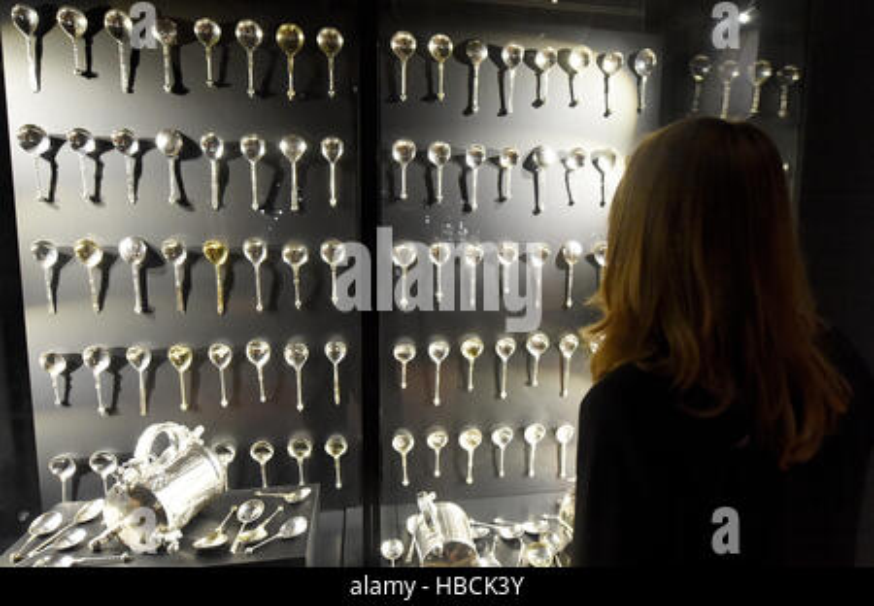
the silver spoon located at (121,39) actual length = 0.15 m.
